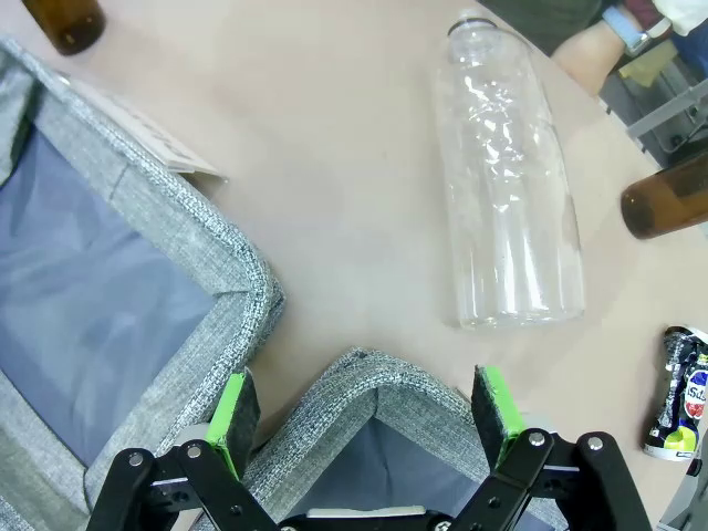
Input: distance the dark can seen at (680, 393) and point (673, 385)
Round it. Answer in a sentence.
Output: It comes to 0.01m.
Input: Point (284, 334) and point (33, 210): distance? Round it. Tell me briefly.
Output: Looks like 0.21m.
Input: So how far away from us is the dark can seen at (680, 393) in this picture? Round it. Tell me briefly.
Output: About 0.26m.
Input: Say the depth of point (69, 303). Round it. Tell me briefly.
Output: Approximately 0.22m.
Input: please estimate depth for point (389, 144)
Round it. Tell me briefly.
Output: Somewhere near 0.28m.
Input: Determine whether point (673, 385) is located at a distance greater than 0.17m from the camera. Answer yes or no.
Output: Yes.
